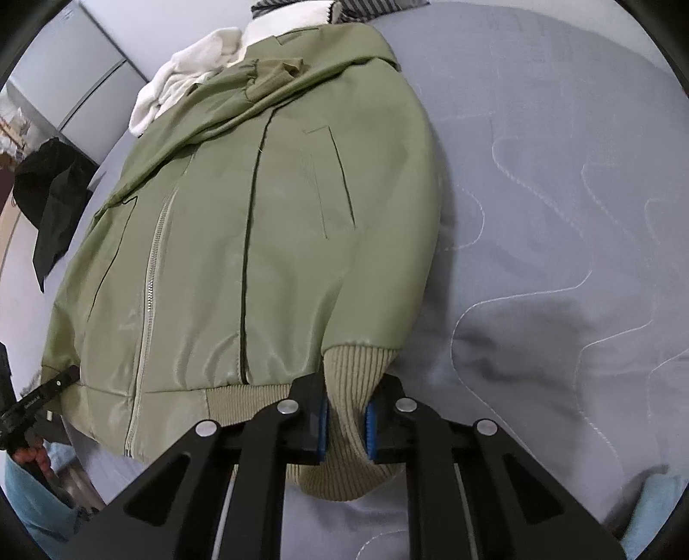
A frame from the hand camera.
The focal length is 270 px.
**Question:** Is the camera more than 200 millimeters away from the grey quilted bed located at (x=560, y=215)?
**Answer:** no

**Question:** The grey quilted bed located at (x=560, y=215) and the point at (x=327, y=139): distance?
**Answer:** The Euclidean distance from the grey quilted bed located at (x=560, y=215) to the point at (x=327, y=139) measures 187 millimeters.

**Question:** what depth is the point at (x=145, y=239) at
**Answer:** The estimated depth of the point at (x=145, y=239) from the camera is 239 millimeters.

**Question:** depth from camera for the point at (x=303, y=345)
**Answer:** The range from the camera to the point at (x=303, y=345) is 134 millimeters.

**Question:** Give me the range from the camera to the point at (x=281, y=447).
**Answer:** The point at (x=281, y=447) has a depth from the camera of 61 millimeters.

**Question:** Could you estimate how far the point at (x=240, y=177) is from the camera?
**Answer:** The z-distance from the camera to the point at (x=240, y=177) is 216 millimeters.

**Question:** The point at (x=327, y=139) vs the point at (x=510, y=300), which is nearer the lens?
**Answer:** Between the point at (x=327, y=139) and the point at (x=510, y=300), the one closer to the camera is the point at (x=510, y=300).

